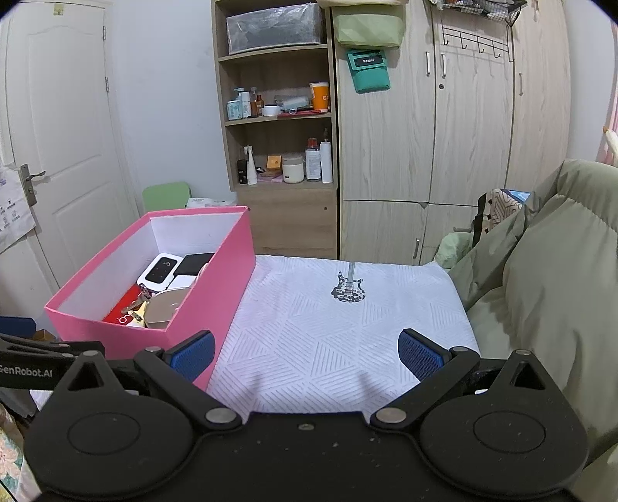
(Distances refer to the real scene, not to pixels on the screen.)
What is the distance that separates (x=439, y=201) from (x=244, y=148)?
0.931m

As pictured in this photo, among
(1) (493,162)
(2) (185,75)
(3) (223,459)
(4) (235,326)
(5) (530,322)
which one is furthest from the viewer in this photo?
(2) (185,75)

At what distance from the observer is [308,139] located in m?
1.176

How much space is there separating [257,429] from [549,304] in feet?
1.110

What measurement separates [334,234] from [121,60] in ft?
5.456

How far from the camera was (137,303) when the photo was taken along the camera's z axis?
1.279ft

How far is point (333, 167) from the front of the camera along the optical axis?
120.8 centimetres

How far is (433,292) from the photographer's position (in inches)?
16.57

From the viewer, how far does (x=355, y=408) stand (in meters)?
0.268

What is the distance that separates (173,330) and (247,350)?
0.129 m

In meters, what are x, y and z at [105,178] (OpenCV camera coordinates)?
(-1.175, -0.536, 1.329)

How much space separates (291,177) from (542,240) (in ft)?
3.591

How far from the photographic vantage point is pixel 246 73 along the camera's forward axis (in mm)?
1139

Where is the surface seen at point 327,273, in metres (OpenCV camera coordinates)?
(0.038, 0.008, 0.474)

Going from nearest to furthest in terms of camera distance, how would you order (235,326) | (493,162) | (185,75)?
(235,326) → (493,162) → (185,75)

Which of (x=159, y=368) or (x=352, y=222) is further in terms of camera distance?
(x=352, y=222)

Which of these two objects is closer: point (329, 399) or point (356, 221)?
point (329, 399)

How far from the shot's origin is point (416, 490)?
0.116ft

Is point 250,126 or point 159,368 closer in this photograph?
point 159,368

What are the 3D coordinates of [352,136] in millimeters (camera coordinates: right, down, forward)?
(190, -526, 1041)

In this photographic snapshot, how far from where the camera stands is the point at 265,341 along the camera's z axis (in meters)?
0.354

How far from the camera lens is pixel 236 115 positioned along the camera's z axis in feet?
3.619

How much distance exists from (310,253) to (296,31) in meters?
1.028
